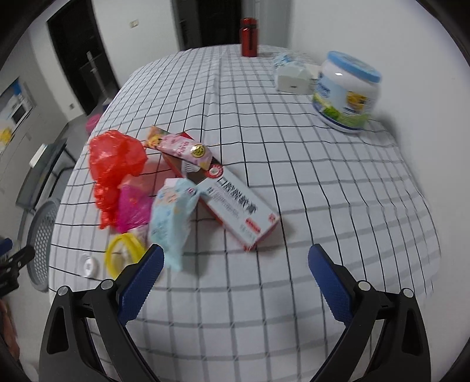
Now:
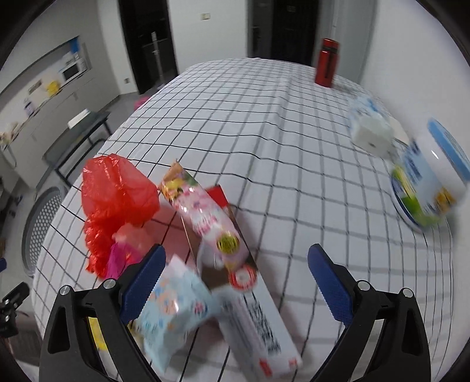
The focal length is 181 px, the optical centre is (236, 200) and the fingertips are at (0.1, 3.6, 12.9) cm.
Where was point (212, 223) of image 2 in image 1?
[186, 145]
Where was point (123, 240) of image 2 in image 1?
[128, 184]
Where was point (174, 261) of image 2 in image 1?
[168, 180]
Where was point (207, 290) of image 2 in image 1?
[194, 183]
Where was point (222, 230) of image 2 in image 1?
[193, 145]
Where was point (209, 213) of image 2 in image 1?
[182, 141]
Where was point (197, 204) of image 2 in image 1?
[173, 140]
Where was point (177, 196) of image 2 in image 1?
[159, 142]
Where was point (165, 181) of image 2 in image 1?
[148, 138]
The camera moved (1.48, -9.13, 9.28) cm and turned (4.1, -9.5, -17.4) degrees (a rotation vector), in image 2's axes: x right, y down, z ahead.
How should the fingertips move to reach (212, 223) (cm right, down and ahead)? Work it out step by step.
In image 1: (186, 145)
Lens distortion: too large to triangulate
Estimated depth ≈ 15.6 cm
Right of the camera = (x − centre x) × depth ÷ focal length = (212 − 236) × 15.6 ÷ 181 = -2.1 cm
Down from the camera = (y − centre y) × depth ÷ focal length = (223 − 200) × 15.6 ÷ 181 = 2.0 cm
Offset = (right, down, depth) − fingertips = (-2.1, 2.0, 15.6) − (0.1, 3.6, 12.9) = (-2.2, -1.6, 2.7) cm
Between the fingers? no
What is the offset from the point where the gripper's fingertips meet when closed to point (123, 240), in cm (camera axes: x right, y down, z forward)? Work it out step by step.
In image 1: (128, 184)
Lens distortion: too large to triangulate
Estimated depth ≈ 16.3 cm
Right of the camera ≈ -12.1 cm
Down from the camera ≈ 4.3 cm
Offset = (right, down, depth) − fingertips = (-12.1, 4.3, 16.3) − (0.1, 3.6, 12.9) = (-12.2, 0.7, 3.4) cm
Between the fingers? no
